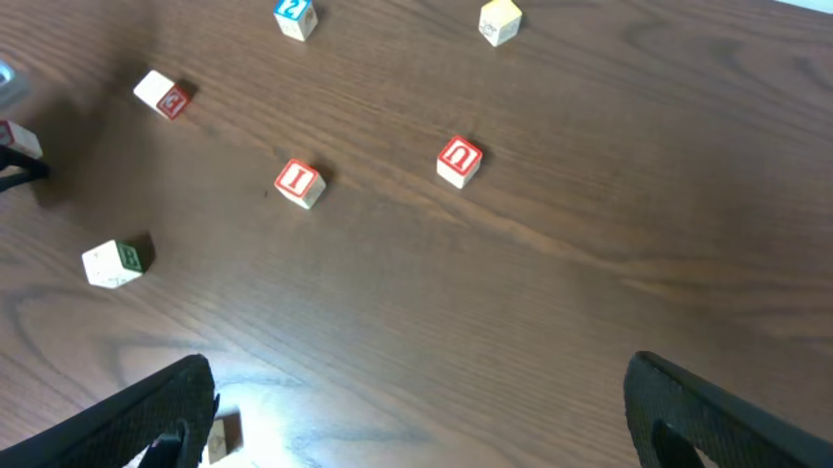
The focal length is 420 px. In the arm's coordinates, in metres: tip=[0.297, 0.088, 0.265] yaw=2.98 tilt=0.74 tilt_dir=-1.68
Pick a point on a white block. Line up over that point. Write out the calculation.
White block: pixel (111, 260)
Spot straight below the gripper: (428, 371)
Gap right in the image: about -0.275 m
Gap up in the image: about 0.090 m
Image right, in the arm's axes = (cos(yaw), sin(yaw)) = (cos(2.98), sin(2.98)) = (-0.987, 0.161)
Image up, in the arm's axes = (-sin(yaw), cos(yaw)) = (-0.161, -0.987)
Move = gap right * image right + gap up * image up = -0.275 * (-0.987, 0.161) + 0.090 * (-0.161, -0.987) = (0.257, -0.133) m
Target = tip + move = (0.297, 0.088) + (0.257, -0.133) = (0.554, -0.045) m
Length of the move = sqrt(0.257^2 + (-0.133)^2) = 0.289 m
Already lined up (within 0.02 m)? 0.289 >= 0.02, so no
